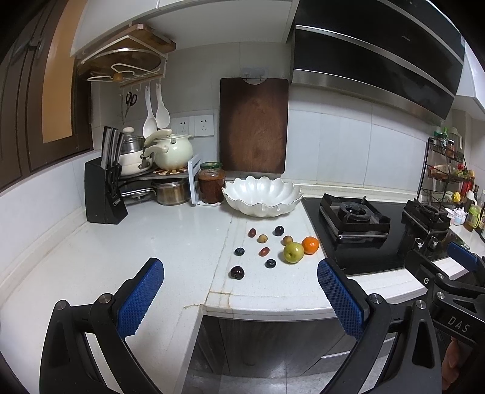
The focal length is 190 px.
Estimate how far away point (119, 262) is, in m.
0.386
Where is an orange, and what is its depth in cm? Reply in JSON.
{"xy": [310, 244], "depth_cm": 42.2}
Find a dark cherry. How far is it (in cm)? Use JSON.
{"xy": [236, 271], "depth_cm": 36.1}
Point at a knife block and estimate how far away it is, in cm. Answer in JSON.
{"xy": [105, 205], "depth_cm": 51.7}
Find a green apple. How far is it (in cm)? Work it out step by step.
Location: (293, 252)
Opposite edges: (284, 257), (303, 247)
Span in the image = √((303 − 284)² + (257 − 247)²) = 21 px
Real span ≈ 4.6 cm
Depth = focal length × real span / span in the image = 190 × 4.6 / 21 = 41.6 cm
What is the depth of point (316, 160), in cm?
73.8
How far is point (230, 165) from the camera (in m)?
0.757
